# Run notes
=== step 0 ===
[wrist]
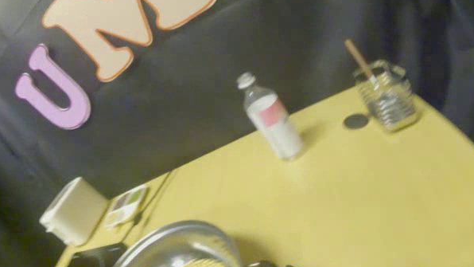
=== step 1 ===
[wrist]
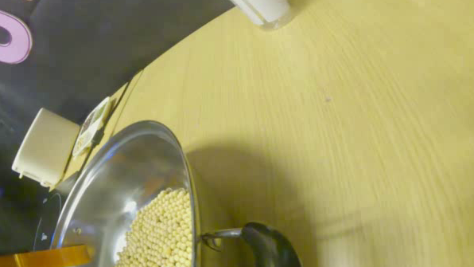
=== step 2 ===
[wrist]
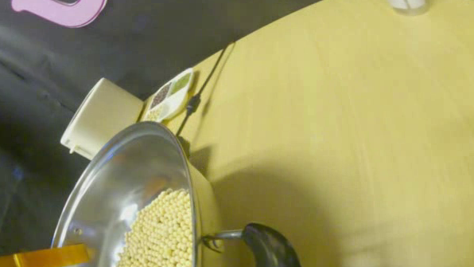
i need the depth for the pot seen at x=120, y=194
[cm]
25.9 centimetres
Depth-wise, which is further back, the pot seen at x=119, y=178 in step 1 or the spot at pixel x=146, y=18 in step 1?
the spot at pixel x=146, y=18 in step 1
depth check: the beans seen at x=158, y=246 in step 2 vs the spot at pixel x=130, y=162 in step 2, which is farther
the spot at pixel x=130, y=162 in step 2
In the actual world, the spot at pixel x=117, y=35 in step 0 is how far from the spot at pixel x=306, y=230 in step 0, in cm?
58.5 centimetres
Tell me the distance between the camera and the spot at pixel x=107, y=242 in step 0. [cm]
55.9 centimetres
